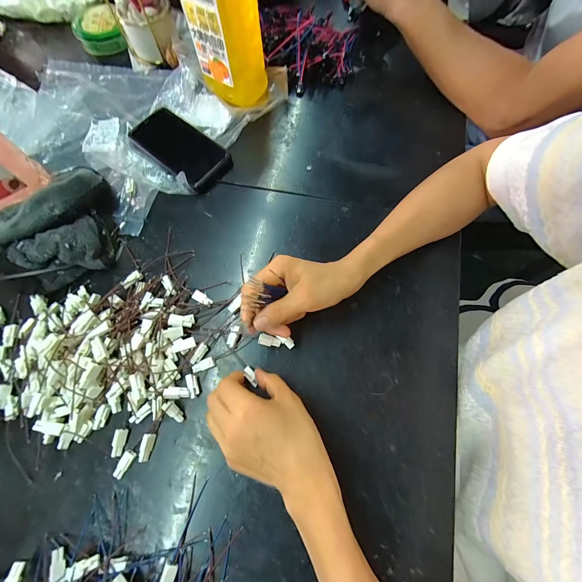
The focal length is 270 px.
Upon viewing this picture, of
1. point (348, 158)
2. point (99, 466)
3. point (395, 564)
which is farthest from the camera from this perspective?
point (348, 158)

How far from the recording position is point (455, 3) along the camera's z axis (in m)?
0.501

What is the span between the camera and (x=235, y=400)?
0.235 meters

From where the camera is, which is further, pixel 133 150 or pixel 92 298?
pixel 133 150

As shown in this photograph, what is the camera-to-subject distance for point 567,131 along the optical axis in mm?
227

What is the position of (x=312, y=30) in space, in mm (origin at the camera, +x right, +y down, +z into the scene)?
(33, -414, 435)

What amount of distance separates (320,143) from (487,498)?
0.453 metres

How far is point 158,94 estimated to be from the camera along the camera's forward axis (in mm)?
433

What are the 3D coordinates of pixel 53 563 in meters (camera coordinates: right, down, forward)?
(-0.218, 0.249, 0.251)

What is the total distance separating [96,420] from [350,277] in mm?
306

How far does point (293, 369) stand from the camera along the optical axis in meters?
0.305

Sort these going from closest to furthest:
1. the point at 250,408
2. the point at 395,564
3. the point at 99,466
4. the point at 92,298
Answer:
1. the point at 250,408
2. the point at 395,564
3. the point at 99,466
4. the point at 92,298

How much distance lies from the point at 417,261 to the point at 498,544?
26.4cm

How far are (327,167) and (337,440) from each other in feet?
1.150

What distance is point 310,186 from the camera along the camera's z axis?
38.0 cm

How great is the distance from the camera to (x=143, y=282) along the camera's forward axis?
33.8 centimetres

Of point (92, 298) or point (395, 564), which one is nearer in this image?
point (395, 564)

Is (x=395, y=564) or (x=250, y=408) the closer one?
(x=250, y=408)

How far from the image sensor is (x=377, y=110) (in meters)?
0.432

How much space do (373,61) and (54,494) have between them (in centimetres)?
73.4

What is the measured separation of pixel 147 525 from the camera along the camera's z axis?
0.868ft

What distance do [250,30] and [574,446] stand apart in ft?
1.823

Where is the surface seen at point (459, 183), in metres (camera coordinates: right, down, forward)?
(0.184, -0.117, 0.299)
